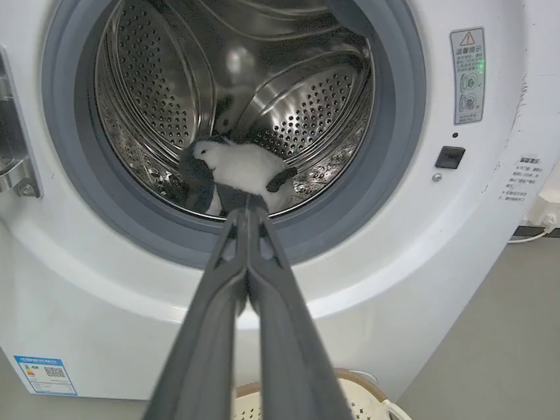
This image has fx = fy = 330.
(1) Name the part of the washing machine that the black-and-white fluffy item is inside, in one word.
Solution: Drum
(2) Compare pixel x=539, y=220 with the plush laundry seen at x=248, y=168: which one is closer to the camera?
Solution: the plush laundry seen at x=248, y=168
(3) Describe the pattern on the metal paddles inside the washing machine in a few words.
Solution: Clusters of small round holes
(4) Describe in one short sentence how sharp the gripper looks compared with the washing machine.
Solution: The gripper is blurrier than the washing machine.
